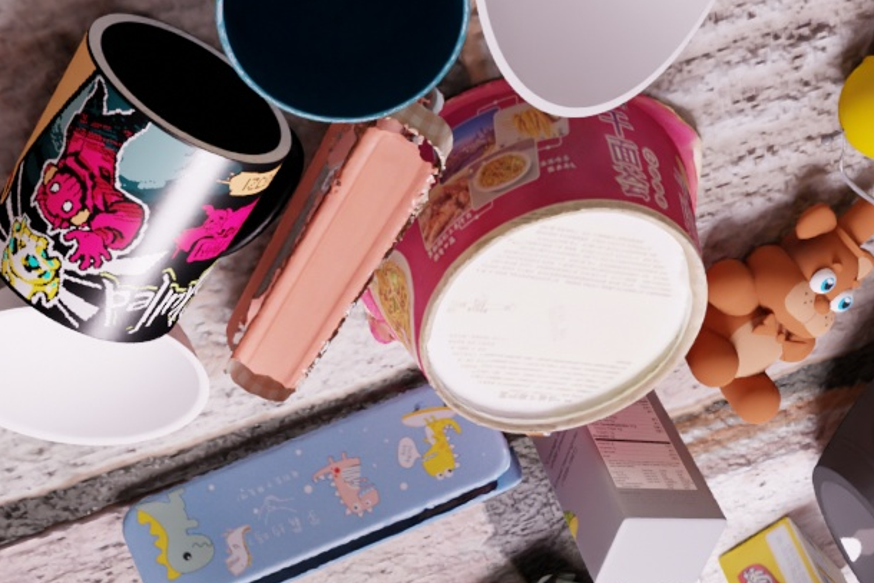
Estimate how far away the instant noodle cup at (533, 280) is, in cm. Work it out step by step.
Opposite edges: (502, 81), (502, 432)
Actual size ≈ 16.7 cm
Size in the image = 432 - 81 = 351 px
Focal length ≈ 1310 px
Depth = focal length × actual size / size in the image = 1310 × 16.7 / 351 = 62.3 cm
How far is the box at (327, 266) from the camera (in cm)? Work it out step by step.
Opposite edges: (432, 93), (267, 400)
Actual size ≈ 15.4 cm
Size in the image = √((432 - 267)² + (400 - 93)²) = 349 px
Depth = focal length × actual size / size in the image = 1310 × 15.4 / 349 = 57.8 cm
